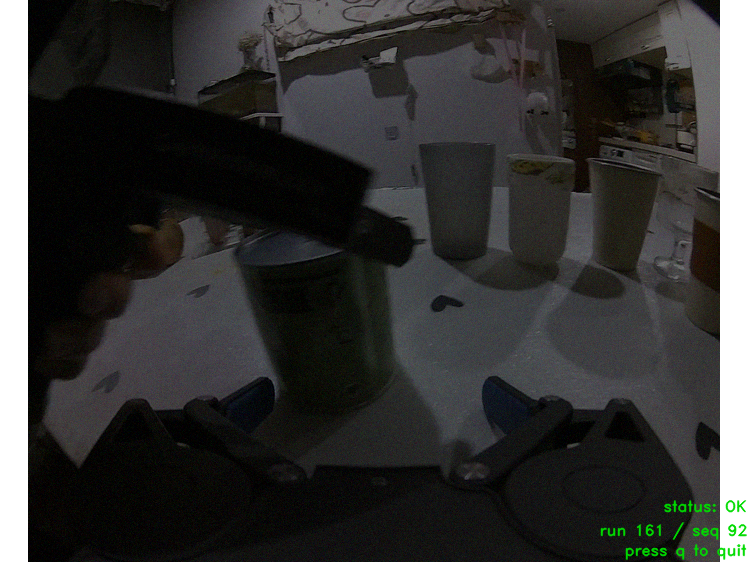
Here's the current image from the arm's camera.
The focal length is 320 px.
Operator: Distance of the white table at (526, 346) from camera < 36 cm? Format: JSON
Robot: {"value": true}
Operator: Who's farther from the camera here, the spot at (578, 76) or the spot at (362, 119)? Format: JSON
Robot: {"value": "spot at (578, 76)"}
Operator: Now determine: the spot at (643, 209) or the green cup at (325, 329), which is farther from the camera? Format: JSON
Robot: {"value": "spot at (643, 209)"}
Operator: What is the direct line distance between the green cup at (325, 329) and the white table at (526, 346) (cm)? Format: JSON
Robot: {"value_cm": 12.8}
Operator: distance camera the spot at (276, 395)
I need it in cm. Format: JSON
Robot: {"value_cm": 17.1}
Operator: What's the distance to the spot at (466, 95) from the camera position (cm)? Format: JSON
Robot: {"value_cm": 101.1}
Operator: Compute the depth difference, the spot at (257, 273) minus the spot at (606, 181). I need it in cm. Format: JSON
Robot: {"value_cm": -11.3}
